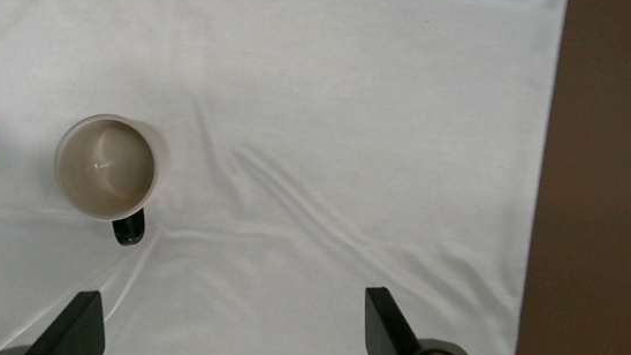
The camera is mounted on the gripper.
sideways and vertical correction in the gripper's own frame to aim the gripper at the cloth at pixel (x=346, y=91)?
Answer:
98 millimetres right; 67 millimetres up
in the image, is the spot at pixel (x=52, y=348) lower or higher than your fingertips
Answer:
lower
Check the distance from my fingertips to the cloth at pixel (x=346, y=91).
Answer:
approximately 333 millimetres
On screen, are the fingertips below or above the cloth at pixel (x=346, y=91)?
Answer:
below
